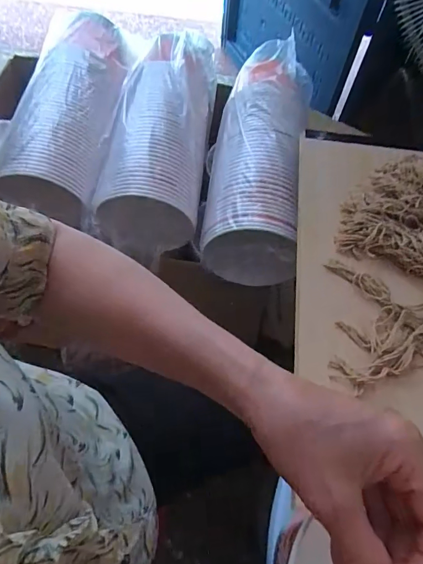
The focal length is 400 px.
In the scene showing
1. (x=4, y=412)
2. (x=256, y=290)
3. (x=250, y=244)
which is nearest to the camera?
(x=4, y=412)

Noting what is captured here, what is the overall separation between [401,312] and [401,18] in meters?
1.028

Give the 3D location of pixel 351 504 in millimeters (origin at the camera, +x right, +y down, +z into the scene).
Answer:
(74, 117, 215)

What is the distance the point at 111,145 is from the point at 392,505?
0.604 m

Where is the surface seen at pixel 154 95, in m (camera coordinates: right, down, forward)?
(-0.102, -0.335, 0.713)

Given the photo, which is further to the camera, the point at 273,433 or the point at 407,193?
the point at 407,193

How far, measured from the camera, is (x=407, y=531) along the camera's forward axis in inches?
9.11

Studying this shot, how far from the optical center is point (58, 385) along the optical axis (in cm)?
47.1

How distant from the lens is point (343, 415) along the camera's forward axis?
0.730ft

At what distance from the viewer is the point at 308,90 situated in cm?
84.5

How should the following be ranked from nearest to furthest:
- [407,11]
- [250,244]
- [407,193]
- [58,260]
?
[58,260]
[407,193]
[250,244]
[407,11]

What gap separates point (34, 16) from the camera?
1.767 meters

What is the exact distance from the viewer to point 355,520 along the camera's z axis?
21.3cm

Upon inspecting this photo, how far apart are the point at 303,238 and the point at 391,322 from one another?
0.157 metres

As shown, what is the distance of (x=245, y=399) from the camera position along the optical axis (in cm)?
23.5

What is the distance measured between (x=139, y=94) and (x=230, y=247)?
0.331m

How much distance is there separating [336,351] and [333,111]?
1045 mm

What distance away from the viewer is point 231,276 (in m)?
0.704

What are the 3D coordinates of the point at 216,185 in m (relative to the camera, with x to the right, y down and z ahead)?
(0.009, -0.162, 0.670)

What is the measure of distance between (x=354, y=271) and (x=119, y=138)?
420mm

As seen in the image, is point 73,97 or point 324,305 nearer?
point 324,305

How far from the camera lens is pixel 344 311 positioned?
48.4cm

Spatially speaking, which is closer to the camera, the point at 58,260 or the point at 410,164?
the point at 58,260
